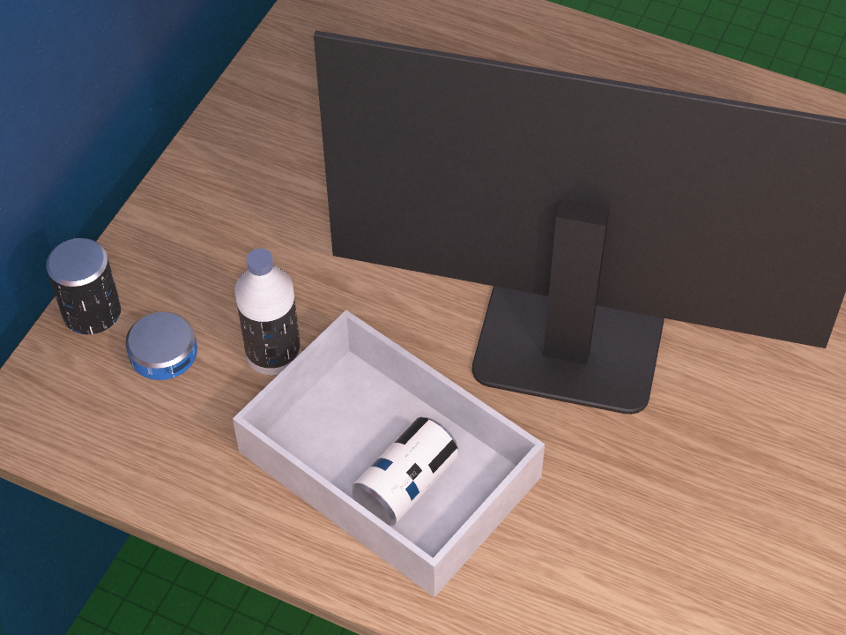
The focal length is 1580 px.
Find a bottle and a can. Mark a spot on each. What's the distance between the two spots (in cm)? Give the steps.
Bottle: at (267, 314), depth ≈ 184.2 cm
Can: at (161, 346), depth ≈ 192.9 cm
Gap in the image plane ≈ 14.3 cm
Depth gap = 192.9 - 184.2 = 8.7 cm
Distance = √(gap in the image plane² + depth gap²) = √(14.3² + 8.7²) = 16.7 cm
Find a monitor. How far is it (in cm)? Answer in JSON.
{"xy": [582, 209], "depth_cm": 173.3}
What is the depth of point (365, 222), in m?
1.860
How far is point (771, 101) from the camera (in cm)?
220.7
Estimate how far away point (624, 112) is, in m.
1.611
